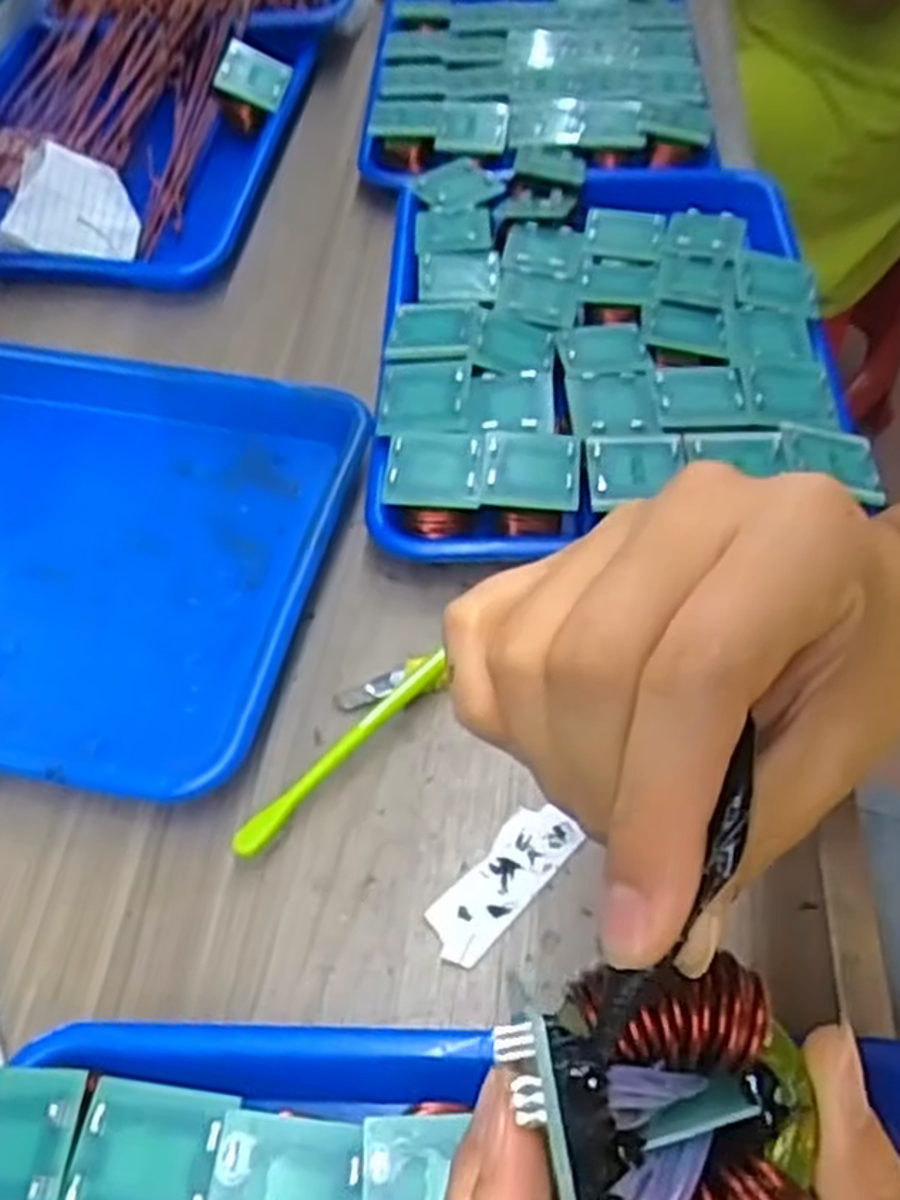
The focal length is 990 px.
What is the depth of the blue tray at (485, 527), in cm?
56.5
